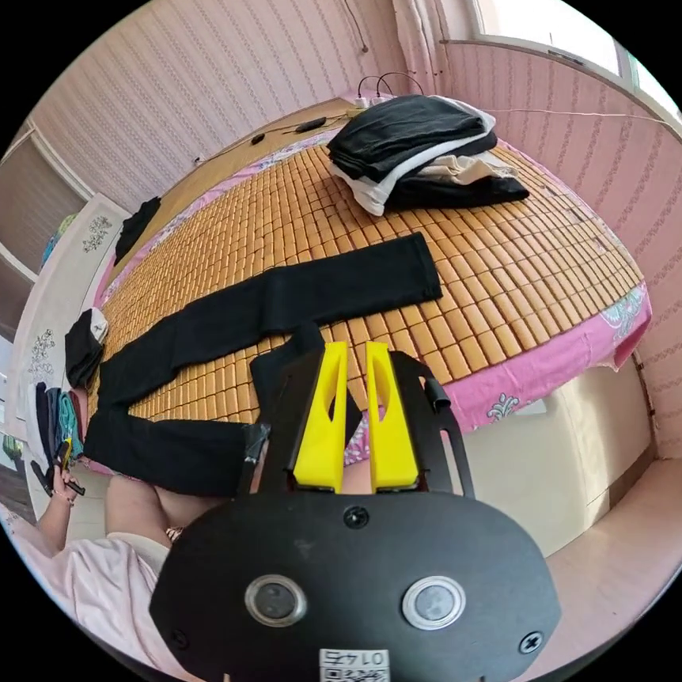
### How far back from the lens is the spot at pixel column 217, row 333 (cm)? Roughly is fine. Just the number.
39

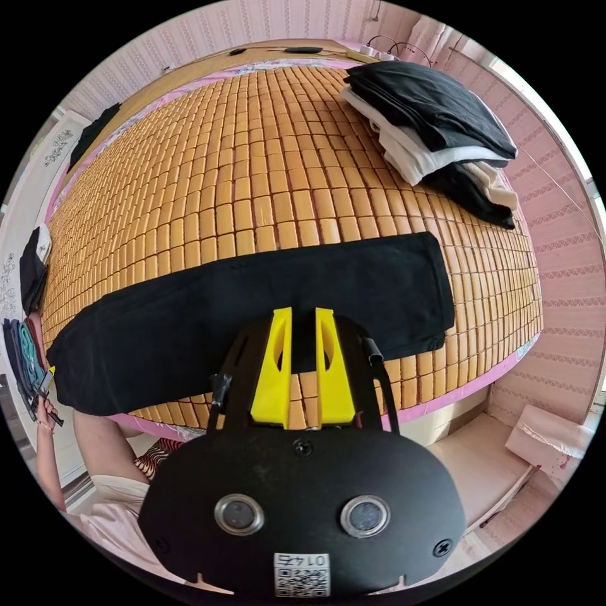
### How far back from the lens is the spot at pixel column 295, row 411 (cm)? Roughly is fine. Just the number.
19

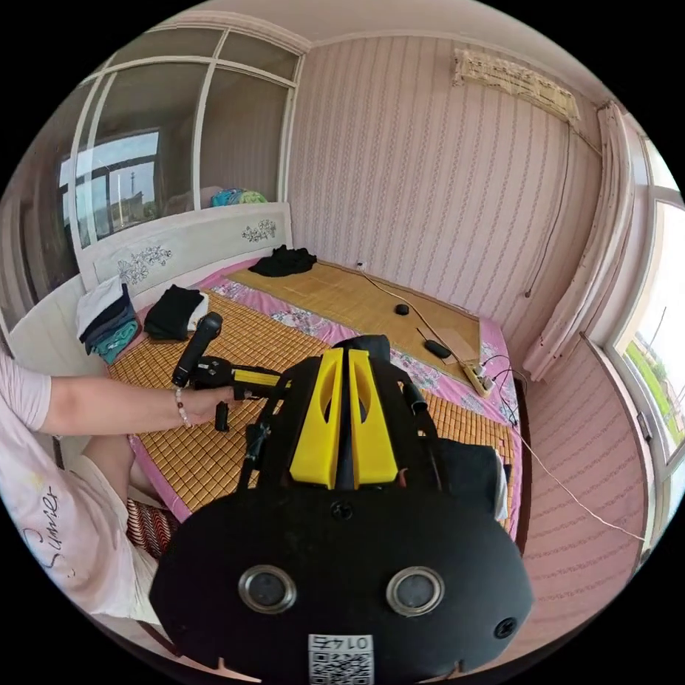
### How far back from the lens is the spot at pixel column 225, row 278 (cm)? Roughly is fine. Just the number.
147

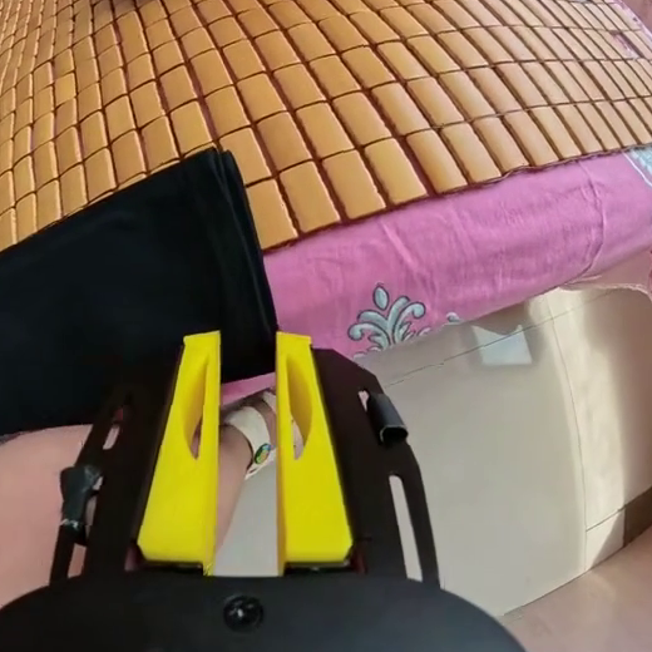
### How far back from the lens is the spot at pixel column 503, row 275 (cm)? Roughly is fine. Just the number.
21

